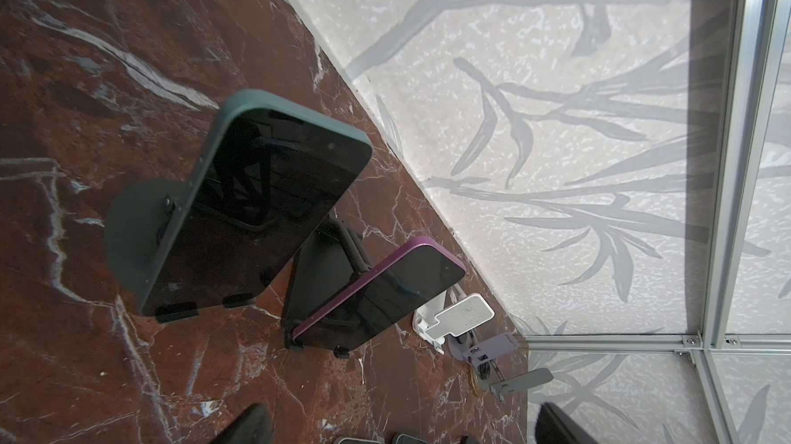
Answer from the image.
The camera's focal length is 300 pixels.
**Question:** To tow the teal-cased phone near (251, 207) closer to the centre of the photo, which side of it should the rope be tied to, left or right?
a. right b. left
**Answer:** a

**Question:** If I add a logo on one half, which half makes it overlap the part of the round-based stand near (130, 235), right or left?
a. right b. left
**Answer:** b

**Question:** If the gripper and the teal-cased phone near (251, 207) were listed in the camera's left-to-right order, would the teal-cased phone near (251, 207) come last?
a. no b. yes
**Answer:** a

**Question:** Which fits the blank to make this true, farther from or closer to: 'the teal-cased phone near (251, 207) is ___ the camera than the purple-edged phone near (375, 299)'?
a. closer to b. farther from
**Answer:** a

